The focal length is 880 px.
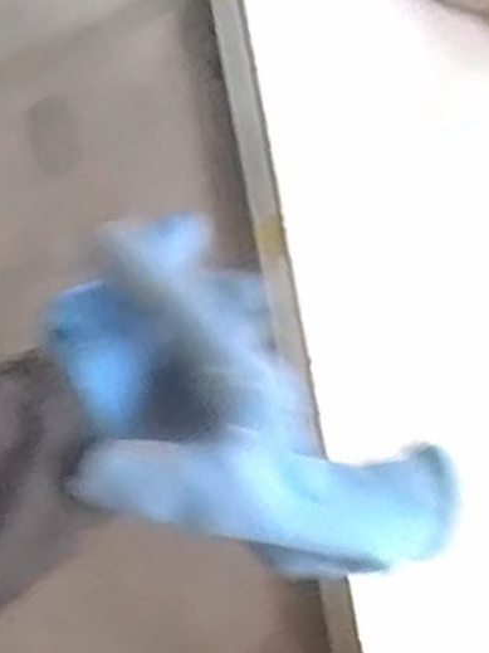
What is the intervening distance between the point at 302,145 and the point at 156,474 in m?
0.33

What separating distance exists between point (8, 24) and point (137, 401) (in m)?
1.49

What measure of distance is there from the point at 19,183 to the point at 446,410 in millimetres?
1069

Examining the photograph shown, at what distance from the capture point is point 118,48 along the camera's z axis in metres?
1.64

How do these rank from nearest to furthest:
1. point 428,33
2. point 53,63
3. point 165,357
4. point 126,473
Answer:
point 126,473 < point 165,357 < point 428,33 < point 53,63

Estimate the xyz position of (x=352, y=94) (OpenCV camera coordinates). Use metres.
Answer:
(0.068, -0.146, 0.611)

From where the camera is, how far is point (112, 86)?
159.4cm

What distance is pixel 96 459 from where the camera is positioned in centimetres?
31.2

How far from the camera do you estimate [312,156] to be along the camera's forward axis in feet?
1.93

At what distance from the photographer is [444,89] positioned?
0.62 meters

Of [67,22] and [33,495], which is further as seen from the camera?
[67,22]

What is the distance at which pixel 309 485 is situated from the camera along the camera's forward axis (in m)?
0.34

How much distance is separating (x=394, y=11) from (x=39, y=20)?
3.891 feet

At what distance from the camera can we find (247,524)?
12.44 inches

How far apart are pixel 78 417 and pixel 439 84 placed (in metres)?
0.40

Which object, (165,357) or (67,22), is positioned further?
(67,22)

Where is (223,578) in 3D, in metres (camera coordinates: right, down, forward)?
(-0.028, 0.338, 1.148)

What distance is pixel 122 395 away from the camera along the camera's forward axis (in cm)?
35.2

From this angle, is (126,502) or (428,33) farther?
(428,33)

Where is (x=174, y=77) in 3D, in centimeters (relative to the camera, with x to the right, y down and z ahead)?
(-12.5, -41.7, 159.5)

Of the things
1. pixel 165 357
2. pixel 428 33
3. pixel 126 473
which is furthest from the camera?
pixel 428 33

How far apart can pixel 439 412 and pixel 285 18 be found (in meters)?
0.29

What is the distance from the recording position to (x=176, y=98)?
1570 mm
